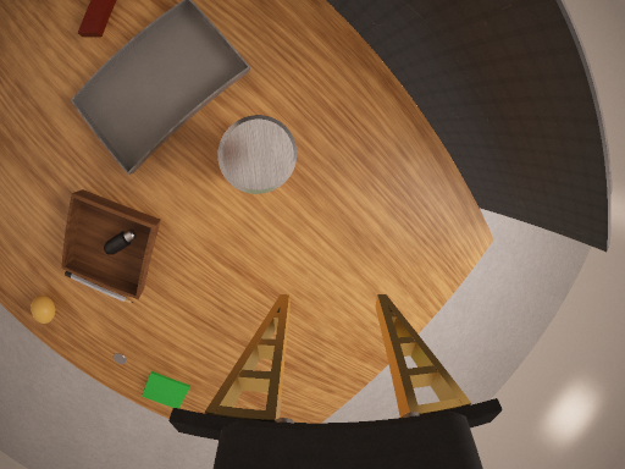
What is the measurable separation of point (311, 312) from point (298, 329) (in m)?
0.036

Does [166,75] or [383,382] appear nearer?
[166,75]

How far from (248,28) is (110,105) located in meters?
0.196

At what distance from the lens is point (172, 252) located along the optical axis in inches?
12.99

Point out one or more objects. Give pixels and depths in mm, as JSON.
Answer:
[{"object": "tile", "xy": [165, 390], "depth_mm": 377}, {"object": "tray", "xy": [99, 231], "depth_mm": 288}, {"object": "coin", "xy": [119, 358], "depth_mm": 341}, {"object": "block", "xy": [95, 17], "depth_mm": 193}, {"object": "plug", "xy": [120, 242], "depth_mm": 284}, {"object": "can", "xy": [256, 154], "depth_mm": 213}]

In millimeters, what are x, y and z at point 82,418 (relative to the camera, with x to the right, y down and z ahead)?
(-1781, 1422, 1272)

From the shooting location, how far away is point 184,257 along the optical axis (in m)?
0.337

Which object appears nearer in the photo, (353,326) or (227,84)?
(227,84)

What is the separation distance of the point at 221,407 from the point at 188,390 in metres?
0.422

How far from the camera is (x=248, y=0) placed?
0.262 metres

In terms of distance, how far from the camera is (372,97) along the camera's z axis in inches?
13.71

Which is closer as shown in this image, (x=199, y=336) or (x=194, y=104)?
(x=194, y=104)

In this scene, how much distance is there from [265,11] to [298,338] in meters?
0.481

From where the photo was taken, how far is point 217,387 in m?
0.410

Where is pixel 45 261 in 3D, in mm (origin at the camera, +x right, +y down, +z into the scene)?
(-389, 40, 270)

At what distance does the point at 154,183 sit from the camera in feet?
0.983

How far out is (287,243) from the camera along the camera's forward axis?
37.4 cm

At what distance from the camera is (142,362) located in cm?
35.7
